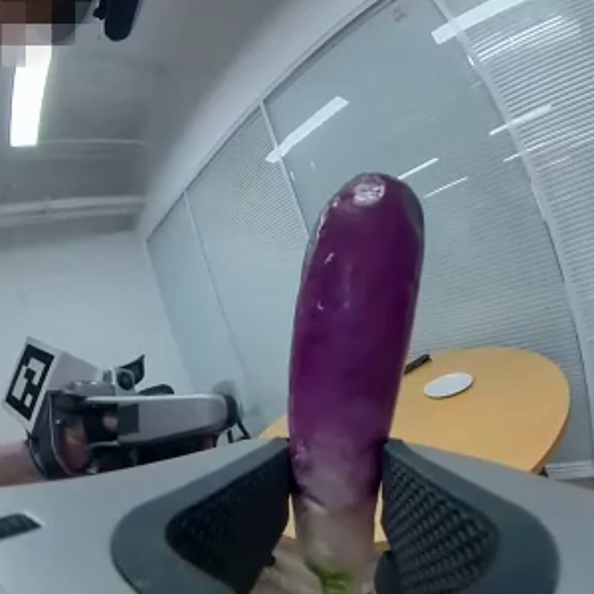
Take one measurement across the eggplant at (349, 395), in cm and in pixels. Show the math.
Actual span ≈ 3.9 cm
Edges: (289, 385), (394, 403)
Span in the image = √((394 − 289)² + (403 − 385)²) = 107 px
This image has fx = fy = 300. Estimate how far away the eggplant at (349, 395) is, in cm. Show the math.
Depth = focal length × actual span ÷ span in the image = 300 × 3.9 ÷ 107 = 10.9 cm
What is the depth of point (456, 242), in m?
1.174
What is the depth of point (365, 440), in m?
0.101
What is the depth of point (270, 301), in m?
1.929
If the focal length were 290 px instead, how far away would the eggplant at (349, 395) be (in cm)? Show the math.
Depth = focal length × actual span ÷ span in the image = 290 × 3.9 ÷ 107 = 10.6 cm
